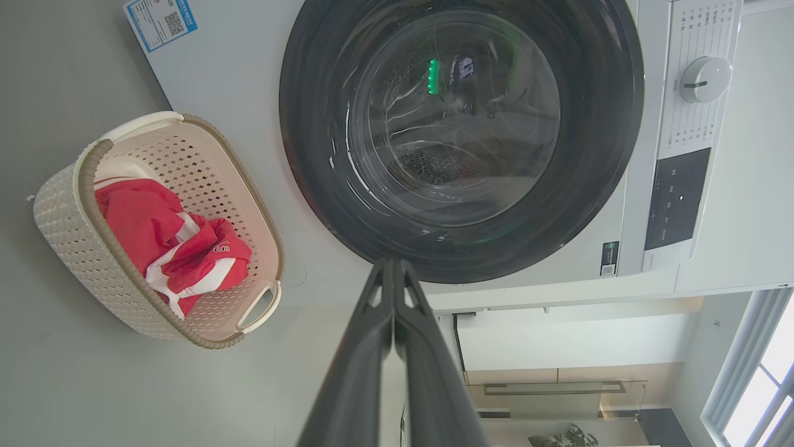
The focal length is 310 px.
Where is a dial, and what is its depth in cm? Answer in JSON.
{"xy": [703, 78], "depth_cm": 35.2}
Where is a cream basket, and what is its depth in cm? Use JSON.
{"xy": [69, 218], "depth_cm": 28.0}
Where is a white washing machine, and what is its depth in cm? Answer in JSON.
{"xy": [236, 81], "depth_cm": 45.3}
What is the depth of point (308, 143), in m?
0.449
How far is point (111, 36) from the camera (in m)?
0.439
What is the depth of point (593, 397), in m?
3.568
